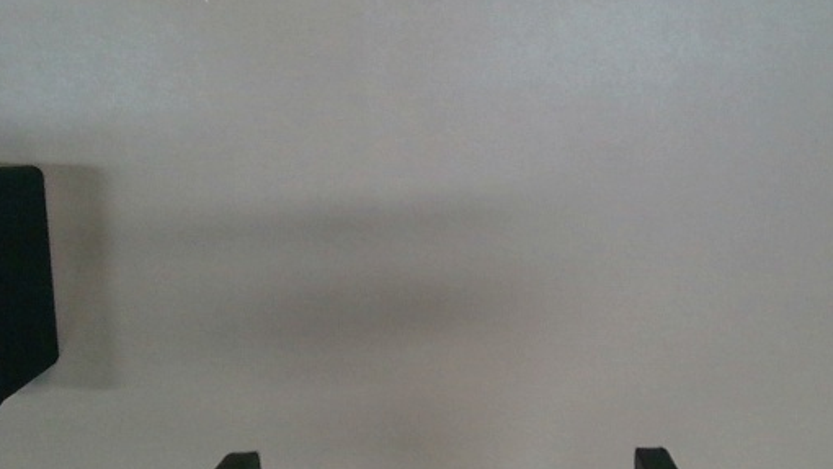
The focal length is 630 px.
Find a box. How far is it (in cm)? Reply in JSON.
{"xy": [10, 286], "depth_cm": 62.0}
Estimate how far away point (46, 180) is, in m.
0.67
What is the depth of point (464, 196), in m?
0.65
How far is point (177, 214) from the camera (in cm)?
67.2
